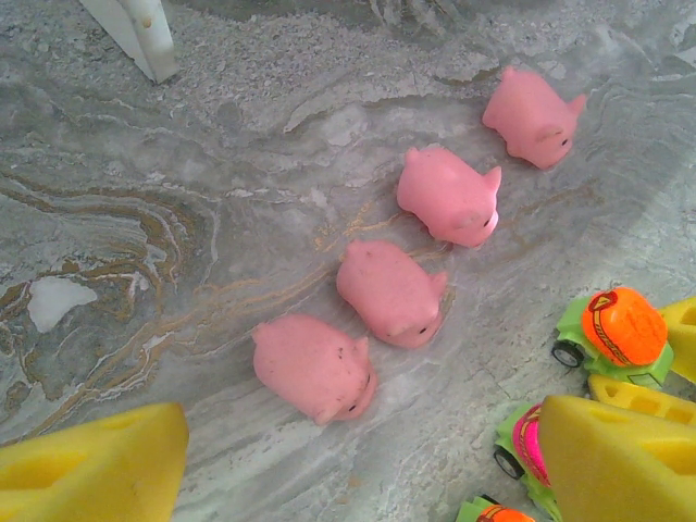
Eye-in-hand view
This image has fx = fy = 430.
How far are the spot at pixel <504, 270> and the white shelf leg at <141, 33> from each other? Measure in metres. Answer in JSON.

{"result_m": 0.172}

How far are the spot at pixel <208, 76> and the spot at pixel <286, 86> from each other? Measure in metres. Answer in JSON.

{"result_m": 0.033}

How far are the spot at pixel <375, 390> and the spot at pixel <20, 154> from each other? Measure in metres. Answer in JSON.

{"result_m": 0.163}

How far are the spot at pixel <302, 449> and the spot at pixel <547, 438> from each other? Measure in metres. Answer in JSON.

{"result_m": 0.099}

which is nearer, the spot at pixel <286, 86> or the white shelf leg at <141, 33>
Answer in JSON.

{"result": "white shelf leg at <141, 33>"}

